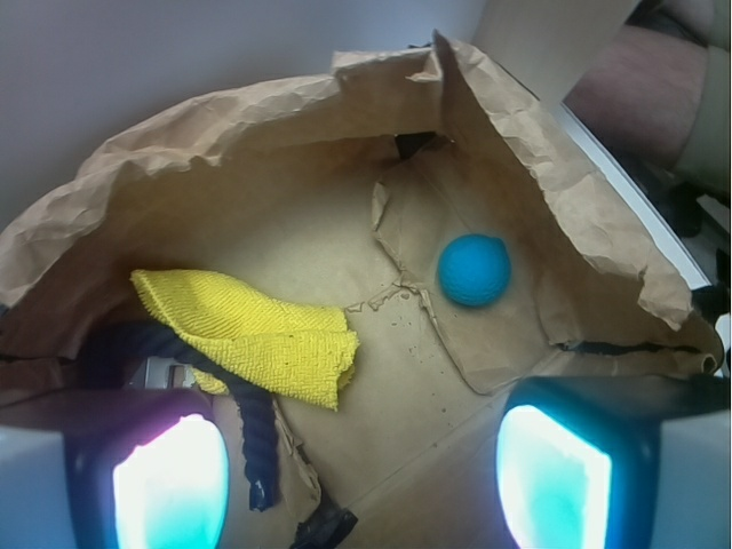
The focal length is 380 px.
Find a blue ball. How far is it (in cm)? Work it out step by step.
Location: (474, 269)
Opposite edges: (438, 270), (510, 270)
Apparent span = 510 - 438 = 72 px
Actual span ≈ 3.9 cm
Distance = focal length × actual span / apparent span = 380 × 3.9 / 72 = 20.6 cm
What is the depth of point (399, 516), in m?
0.21
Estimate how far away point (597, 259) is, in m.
0.13
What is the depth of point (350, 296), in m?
0.24
